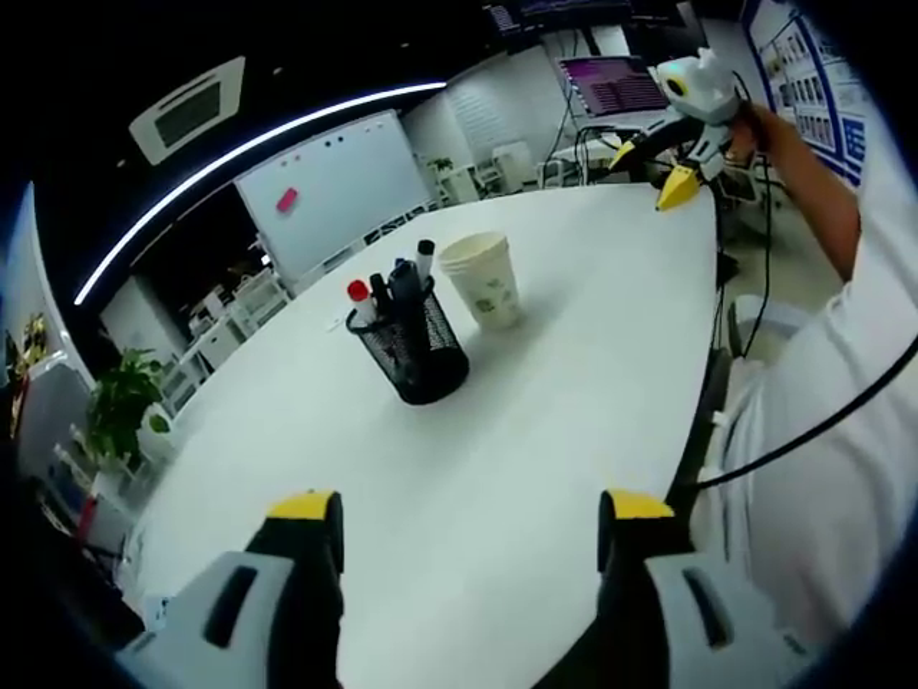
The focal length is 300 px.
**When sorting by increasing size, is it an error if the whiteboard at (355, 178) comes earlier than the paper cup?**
yes

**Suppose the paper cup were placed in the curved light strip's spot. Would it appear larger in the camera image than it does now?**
no

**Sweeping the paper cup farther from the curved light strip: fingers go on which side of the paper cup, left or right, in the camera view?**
left

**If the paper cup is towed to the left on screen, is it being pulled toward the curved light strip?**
yes

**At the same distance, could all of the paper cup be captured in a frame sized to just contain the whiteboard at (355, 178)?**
yes

